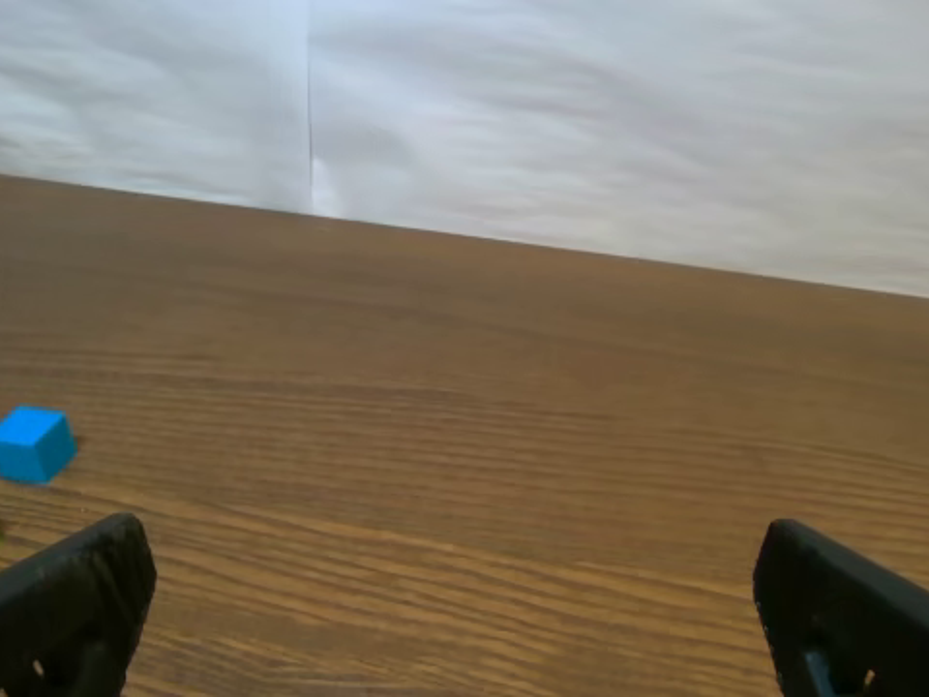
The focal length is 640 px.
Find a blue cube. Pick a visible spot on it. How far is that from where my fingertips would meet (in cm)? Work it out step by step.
Where the fingertips would meet: pixel (452, 550), depth ≈ 9.9 cm
Blue cube: pixel (29, 442), depth ≈ 31.2 cm
Ahead = object depth - fingertip depth = 31.2 - 9.9 = 21.3 cm
Right of the fingertips ≈ -20.9 cm
Down from the fingertips ≈ 1.3 cm
Total distance = √(ahead² + right² + down²) = √(21.3² + (-20.9)² + 1.3²) = 29.9 cm
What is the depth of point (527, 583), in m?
0.295
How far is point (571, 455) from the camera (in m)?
0.374
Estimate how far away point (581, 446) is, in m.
0.382
